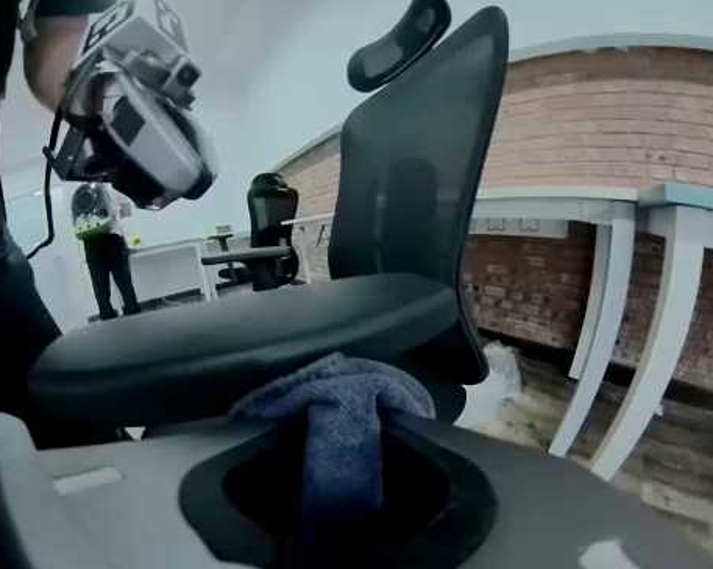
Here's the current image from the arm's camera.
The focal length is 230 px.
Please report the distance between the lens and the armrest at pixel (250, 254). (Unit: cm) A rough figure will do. 56
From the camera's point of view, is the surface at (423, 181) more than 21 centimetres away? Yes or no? Yes
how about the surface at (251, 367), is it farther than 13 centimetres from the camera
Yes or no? No
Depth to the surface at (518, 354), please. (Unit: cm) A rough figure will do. 104
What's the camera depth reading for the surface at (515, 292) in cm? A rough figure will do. 106
